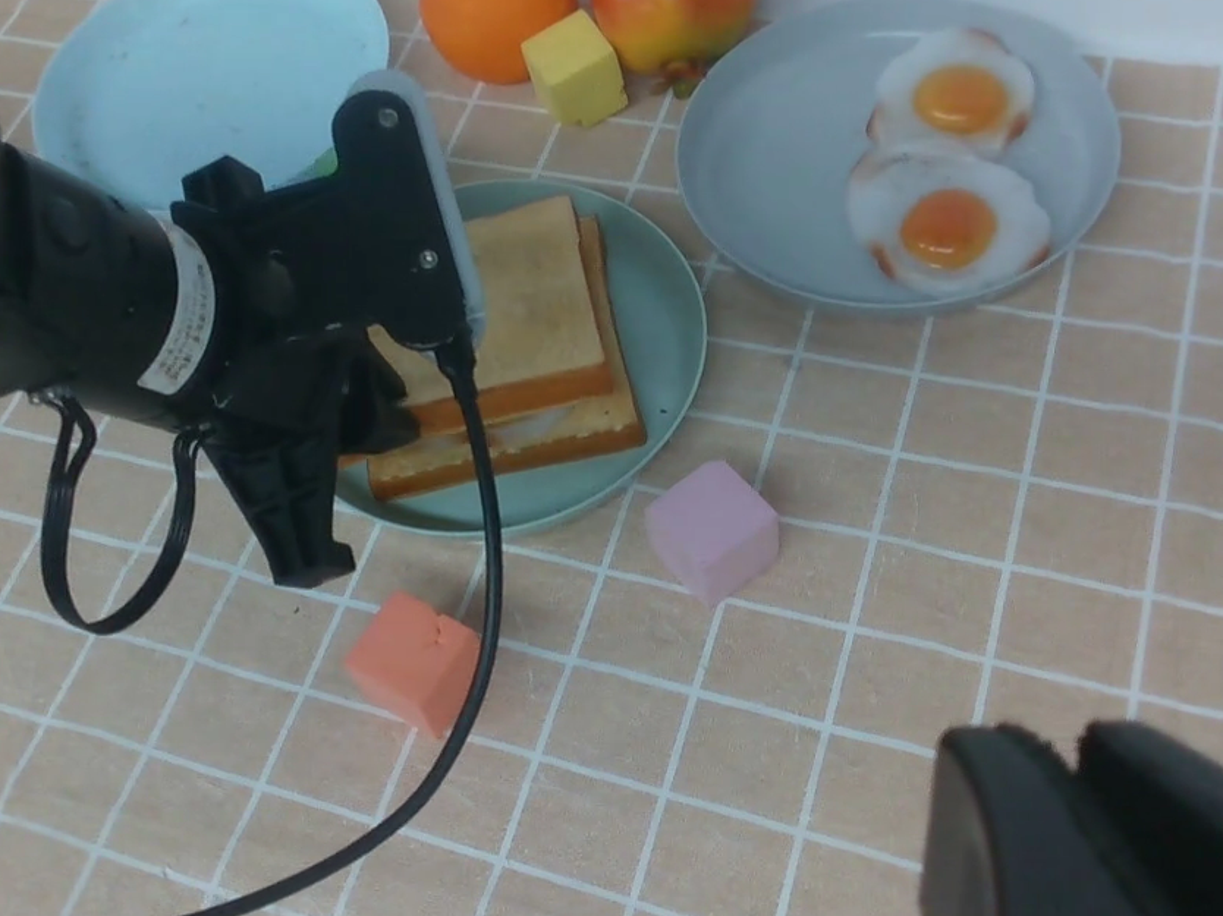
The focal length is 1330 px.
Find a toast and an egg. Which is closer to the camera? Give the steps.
Toast: pixel (588, 428), depth: about 53.2 cm
Egg: pixel (953, 84), depth: about 60.6 cm
Compare the depths: 53.2 < 60.6
Answer: toast
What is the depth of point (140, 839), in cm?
49.4
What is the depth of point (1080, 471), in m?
0.508
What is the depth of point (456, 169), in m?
0.649
